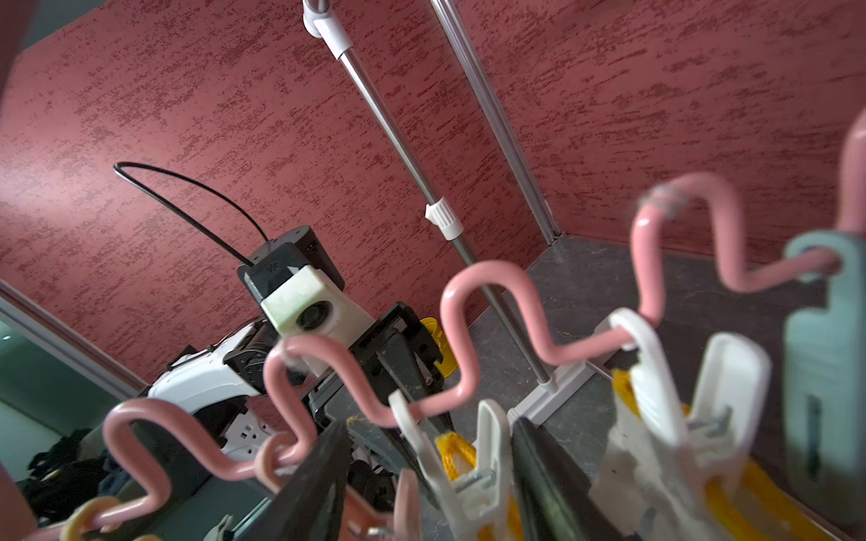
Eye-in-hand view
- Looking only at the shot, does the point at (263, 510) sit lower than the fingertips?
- yep
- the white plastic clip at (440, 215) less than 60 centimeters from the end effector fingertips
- yep
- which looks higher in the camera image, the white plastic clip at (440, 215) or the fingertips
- the white plastic clip at (440, 215)
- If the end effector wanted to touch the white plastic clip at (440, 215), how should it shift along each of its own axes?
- 1.3 centimeters right, 3.4 centimeters down and 31.5 centimeters forward
